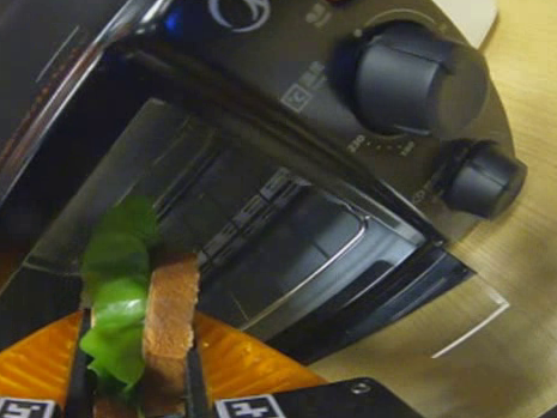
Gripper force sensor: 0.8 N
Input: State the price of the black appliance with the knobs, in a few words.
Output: Can't tell from the photo.
Input: From this vantage point, how far off is the sandwich at (144, 322)? A rough figure will do.
Output: around 105 mm
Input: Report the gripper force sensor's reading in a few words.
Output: 0.8 N
Input: closer to camera: pixel (2, 379) or pixel (137, 316)?
Output: pixel (2, 379)
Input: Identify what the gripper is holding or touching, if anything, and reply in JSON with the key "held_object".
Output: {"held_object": "sandwich with green leaf and brown bread"}
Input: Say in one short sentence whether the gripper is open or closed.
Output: The gripper is partly closed around an object.
Input: I'd like the distance from the camera to pixel (42, 375). A rough figure will do.
Output: around 81 mm
